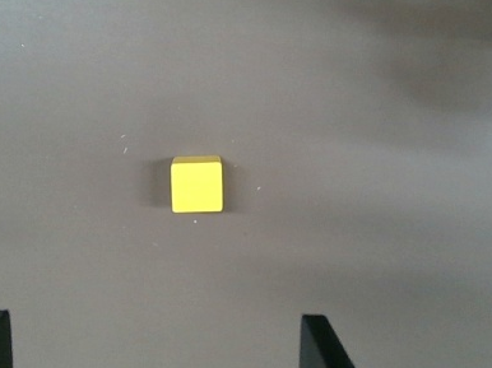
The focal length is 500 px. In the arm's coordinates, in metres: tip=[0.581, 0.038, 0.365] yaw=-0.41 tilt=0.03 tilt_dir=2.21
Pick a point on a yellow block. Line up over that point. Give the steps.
Yellow block: at (196, 185)
Spot straight below the gripper: (188, 175)
Error right in the picture ≈ 0.008 m
Error up in the picture ≈ -0.010 m
Picture right, in the arm's axes = (cos(yaw), sin(yaw)) = (cos(-0.41), sin(-0.41)) = (0.917, -0.399)
Picture up, in the arm's axes = (-sin(yaw), cos(yaw)) = (0.399, 0.917)
Move = error right × picture right + error up × picture up = 0.008 × (0.917, -0.399) + (-0.010) × (0.399, 0.917) = (0.003, -0.012) m
Target = tip + move = (0.581, 0.038) + (0.003, -0.012) = (0.584, 0.026) m
Length of the move = √(0.003² + (-0.012)²) = 0.012 m
Lined up already (within 0.02 m)? 0.012 < 0.02, so yes
